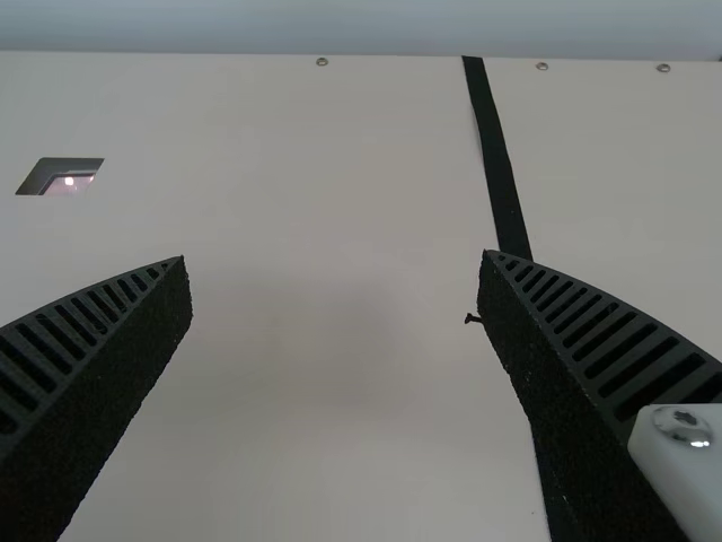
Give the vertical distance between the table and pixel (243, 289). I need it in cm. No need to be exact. 0
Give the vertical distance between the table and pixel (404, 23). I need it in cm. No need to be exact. 2
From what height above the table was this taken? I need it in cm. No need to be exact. 27
